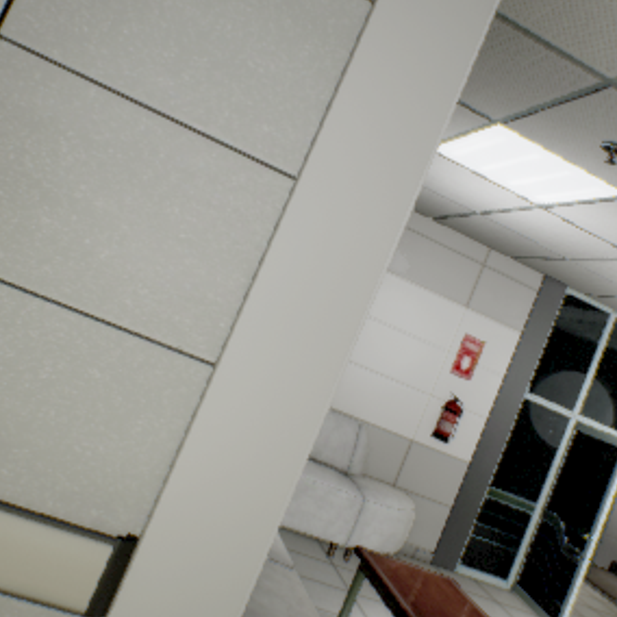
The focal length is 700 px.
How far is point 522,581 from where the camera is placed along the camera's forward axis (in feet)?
25.1

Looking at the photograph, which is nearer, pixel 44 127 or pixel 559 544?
pixel 44 127

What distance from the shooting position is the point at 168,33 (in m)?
1.58

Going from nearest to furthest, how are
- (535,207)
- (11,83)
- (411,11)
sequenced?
(11,83) < (411,11) < (535,207)

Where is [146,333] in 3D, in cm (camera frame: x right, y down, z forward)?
(-37, 5, 162)

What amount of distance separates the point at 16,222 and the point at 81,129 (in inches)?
9.9

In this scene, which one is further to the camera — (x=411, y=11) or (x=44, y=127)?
(x=411, y=11)

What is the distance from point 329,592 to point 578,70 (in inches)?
162

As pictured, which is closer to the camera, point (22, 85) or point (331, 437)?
point (22, 85)

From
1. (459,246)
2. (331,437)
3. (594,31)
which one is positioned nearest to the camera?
(594,31)

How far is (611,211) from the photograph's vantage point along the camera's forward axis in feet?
15.1

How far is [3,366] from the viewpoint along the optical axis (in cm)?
156

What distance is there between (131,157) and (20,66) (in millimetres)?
301

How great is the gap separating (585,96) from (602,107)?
0.36ft

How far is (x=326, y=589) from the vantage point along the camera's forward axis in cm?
542

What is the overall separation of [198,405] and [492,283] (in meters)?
6.16

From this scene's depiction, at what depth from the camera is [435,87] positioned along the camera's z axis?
171 cm

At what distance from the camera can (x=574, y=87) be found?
3.15 m

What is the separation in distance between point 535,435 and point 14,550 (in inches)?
273

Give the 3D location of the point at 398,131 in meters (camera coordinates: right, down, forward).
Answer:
(0.23, -0.44, 1.69)

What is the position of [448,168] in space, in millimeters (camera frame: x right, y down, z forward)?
(1065, -1073, 5173)

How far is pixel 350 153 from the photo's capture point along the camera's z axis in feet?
5.48

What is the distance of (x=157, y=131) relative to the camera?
5.21ft
